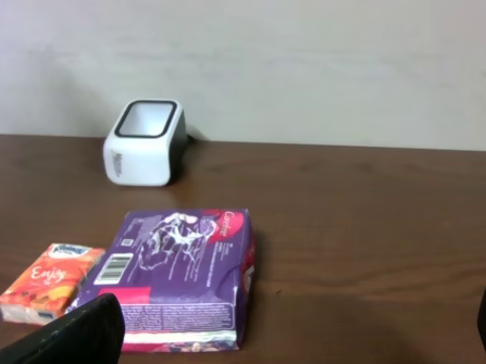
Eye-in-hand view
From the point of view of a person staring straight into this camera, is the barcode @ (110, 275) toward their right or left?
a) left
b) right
b)
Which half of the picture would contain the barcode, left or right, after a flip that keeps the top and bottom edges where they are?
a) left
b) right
b)
